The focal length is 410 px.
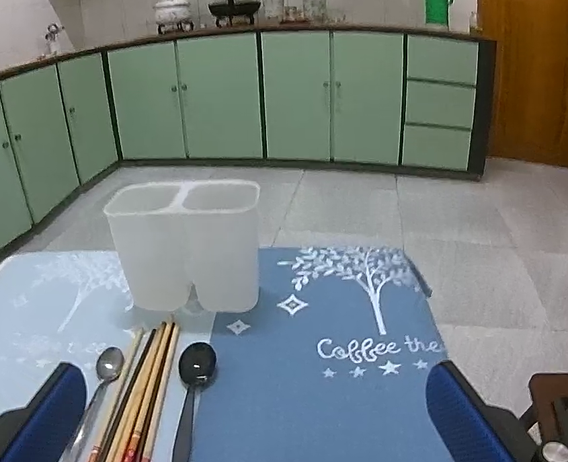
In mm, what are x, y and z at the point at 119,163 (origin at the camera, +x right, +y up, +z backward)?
(-1027, 438, -2434)

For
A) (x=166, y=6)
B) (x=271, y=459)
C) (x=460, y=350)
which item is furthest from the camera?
(x=166, y=6)

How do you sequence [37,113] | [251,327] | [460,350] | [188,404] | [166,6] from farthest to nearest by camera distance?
[166,6] > [37,113] > [460,350] > [251,327] > [188,404]

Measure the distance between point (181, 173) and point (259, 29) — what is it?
900 mm

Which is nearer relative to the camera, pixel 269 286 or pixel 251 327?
pixel 251 327

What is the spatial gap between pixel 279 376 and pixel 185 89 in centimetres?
207.5

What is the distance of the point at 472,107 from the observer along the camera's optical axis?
6.135 ft

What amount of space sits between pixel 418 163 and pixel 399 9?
3.248ft

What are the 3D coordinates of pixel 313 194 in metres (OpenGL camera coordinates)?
(0.140, 0.175, -1.940)

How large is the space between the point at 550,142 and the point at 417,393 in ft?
9.009

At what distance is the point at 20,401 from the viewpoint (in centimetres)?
30.7

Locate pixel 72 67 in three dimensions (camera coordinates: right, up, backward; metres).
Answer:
(-1.099, 0.881, -1.849)

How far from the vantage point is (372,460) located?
0.883ft

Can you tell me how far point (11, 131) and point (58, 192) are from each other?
0.443 m

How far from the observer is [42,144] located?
169.1 centimetres

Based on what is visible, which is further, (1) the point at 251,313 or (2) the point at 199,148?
(2) the point at 199,148

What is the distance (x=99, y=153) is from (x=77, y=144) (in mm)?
218

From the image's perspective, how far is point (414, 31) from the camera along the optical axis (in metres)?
1.756

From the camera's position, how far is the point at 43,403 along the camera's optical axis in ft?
0.254

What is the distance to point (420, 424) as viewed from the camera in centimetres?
29.5

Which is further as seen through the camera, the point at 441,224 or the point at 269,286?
the point at 441,224

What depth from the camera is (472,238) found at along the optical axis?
1.554m

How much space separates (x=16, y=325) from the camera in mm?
400
